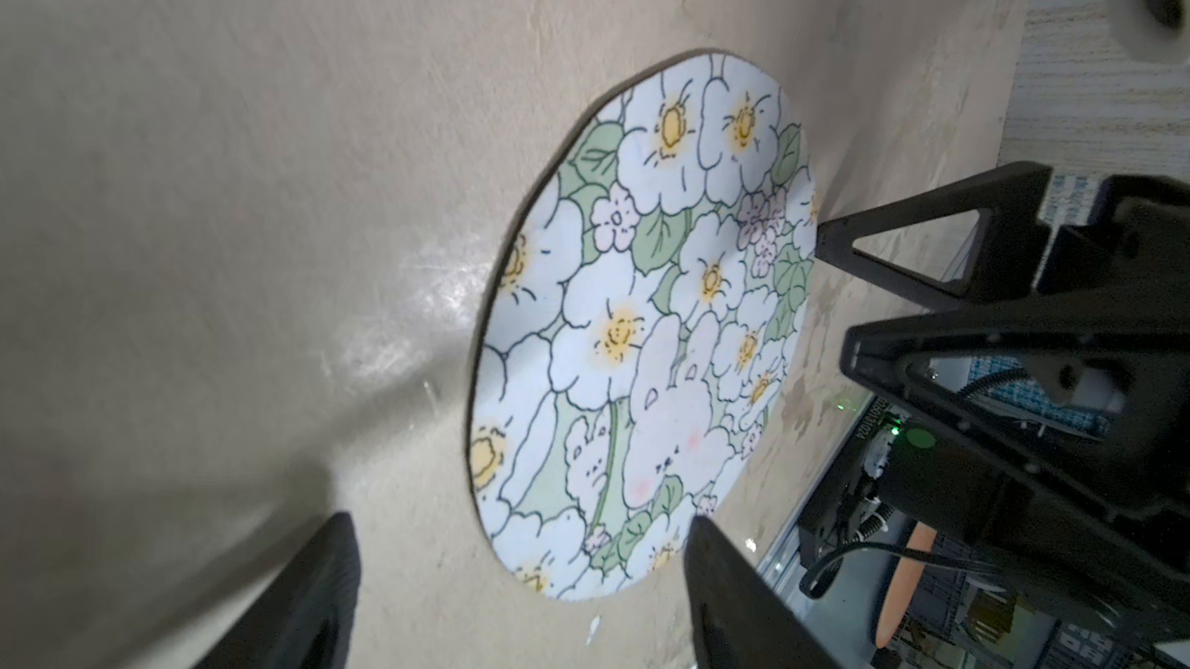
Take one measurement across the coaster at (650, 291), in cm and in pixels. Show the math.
Actual span: about 16.8 cm
Opposite edges: (538, 591), (744, 61)
Span in pixels = sqrt((744 - 538)^2 + (591 - 61)^2) = 569 px
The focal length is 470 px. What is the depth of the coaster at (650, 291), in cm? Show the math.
Depth = focal length * actual span / span in pixels = 470 * 16.8 / 569 = 13.9 cm
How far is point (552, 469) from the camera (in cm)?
13.7
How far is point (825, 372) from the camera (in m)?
0.257
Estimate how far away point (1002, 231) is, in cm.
19.6
